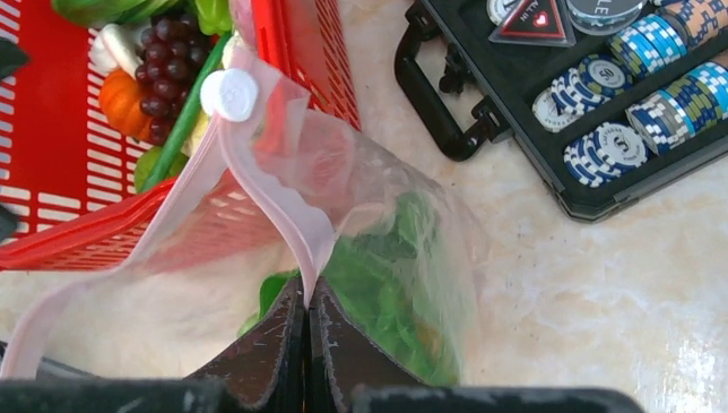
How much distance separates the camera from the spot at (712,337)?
About 36.0 centimeters.
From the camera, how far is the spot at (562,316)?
39.5 centimeters, roughly.
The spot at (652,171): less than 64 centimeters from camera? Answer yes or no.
yes
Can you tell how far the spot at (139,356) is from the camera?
51.8 centimeters.
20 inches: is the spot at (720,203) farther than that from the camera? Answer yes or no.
no
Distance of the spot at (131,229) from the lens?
Maybe 27.0 centimeters.
